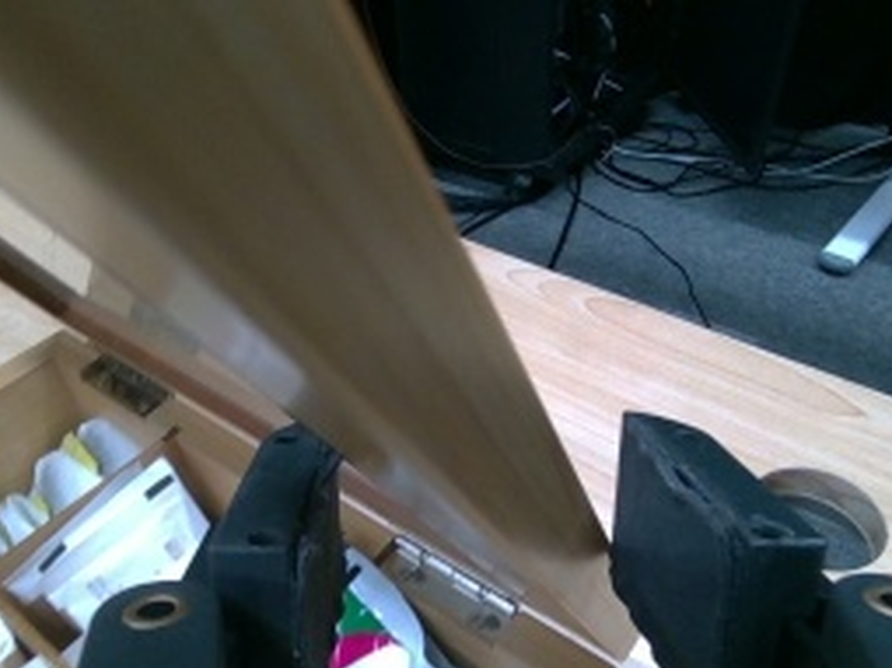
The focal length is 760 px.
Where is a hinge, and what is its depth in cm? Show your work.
Position in the image: (446, 585)
Edge pixels: (394, 554), (504, 622)
Size in pixels = sqrt((504 - 394)^2 + (622 - 554)^2) = 129 px
Physical size: about 3.4 cm
Depth = focal length * physical size / size in pixels = 760 * 3.4 / 129 = 20.0 cm
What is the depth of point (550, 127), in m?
1.59
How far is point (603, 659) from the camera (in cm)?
17.6
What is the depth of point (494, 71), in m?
1.49
